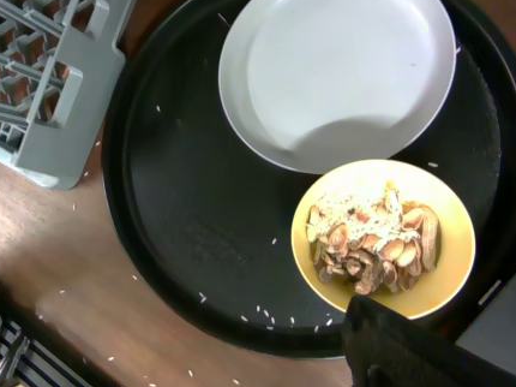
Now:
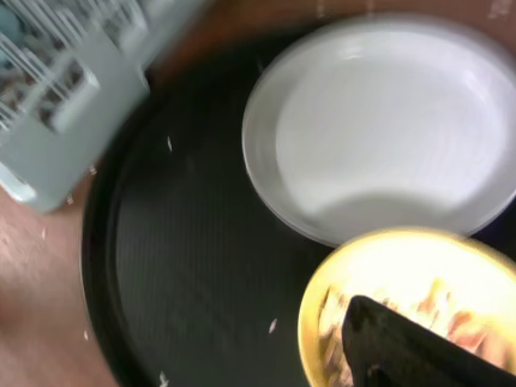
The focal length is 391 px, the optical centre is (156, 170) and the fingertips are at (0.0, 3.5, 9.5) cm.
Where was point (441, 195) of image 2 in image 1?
[388, 111]
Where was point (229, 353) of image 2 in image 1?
[245, 266]
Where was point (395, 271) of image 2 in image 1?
[358, 184]
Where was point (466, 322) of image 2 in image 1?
[410, 210]
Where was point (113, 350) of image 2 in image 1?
[159, 284]
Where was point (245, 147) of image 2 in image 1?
[224, 102]
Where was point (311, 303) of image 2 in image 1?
[299, 222]
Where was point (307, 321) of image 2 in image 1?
[298, 234]
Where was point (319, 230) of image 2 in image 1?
[296, 161]
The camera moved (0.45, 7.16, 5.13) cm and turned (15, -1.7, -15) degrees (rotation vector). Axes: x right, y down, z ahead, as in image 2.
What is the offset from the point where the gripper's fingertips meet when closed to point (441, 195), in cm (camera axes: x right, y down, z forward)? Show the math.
Same point in image 1: (388, 111)
Lens distortion: small
Corrected for the turn = (388, 111) rotated by (-15, 1.7, 15) degrees = (402, 279)
Shift in y = 279 - 195 = 84 px
Pixels from centre = 279 - 170 = 109 px
Depth = (focal length · move down - pixels from centre · move ahead) / shift = (391 · 7.16 - 109 · 5.13) / 84 = (2799.56 - 559.17) / 84 = 2240.39 / 84 = 26.7 cm
Right of the camera ≈ 19.7 cm
Down from the camera ≈ 1.7 cm
From the fingertips = (right, down, depth) - fingertips = (19.7, 1.7, 26.7) - (0.0, 3.5, 9.5) = (19.7, -1.8, 17.2) cm
Between the fingers? no
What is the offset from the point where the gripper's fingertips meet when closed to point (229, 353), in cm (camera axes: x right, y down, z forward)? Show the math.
Same point in image 1: (245, 266)
Lens distortion: small
Corrected for the turn = (245, 266) rotated by (-15, 1.7, 15) degrees = (222, 410)
Shift in y = 410 - 353 = 57 px
Pixels from centre = 410 - 170 = 240 px
Depth = (focal length · move down - pixels from centre · move ahead) / shift = (391 · 7.16 - 240 · 5.13) / 57 = (2799.56 - 1231.2) / 57 = 1568.36 / 57 = 27.5 cm
Right of the camera = (x - centre x) · depth / focal length = (229 - 156) · 27.5 / 391 = 5.1 cm
Down from the camera = (y - centre y) · depth / focal length = (353 - 170) · 27.5 / 391 = 12.9 cm
From the fingertips = (right, down, depth) - fingertips = (5.1, 12.9, 27.5) - (0.0, 3.5, 9.5) = (5.1, 9.4, 18.0) cm
Between the fingers? no
